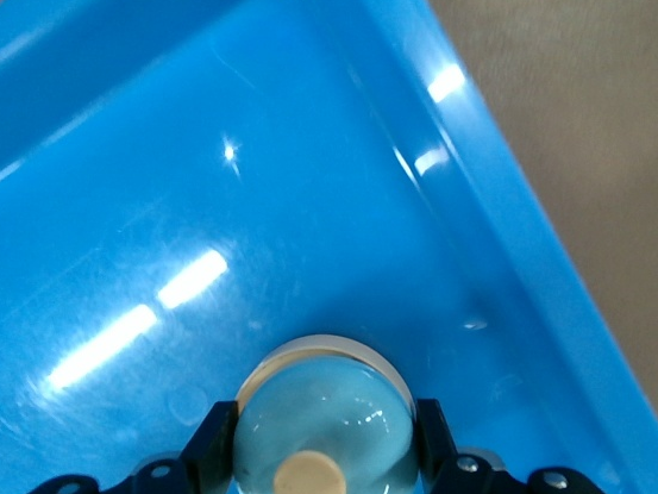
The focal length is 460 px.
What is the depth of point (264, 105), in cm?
15.4
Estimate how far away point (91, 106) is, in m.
0.157
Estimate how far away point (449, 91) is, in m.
0.121
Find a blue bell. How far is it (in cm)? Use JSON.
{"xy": [325, 432], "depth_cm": 12.6}
